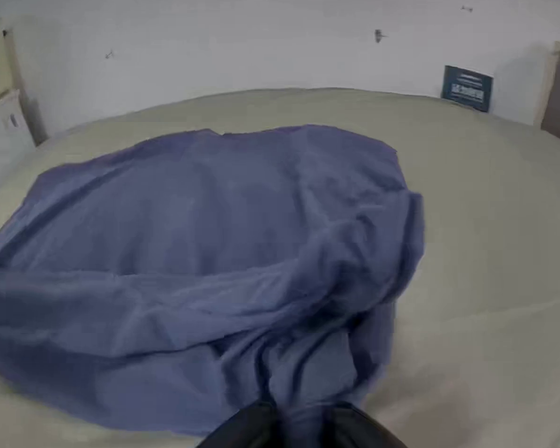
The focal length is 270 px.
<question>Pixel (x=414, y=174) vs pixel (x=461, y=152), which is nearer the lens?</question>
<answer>Pixel (x=414, y=174)</answer>
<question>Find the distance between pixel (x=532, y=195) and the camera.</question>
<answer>23.7 centimeters</answer>
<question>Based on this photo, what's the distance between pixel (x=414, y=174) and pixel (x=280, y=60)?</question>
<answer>70.6 centimeters</answer>
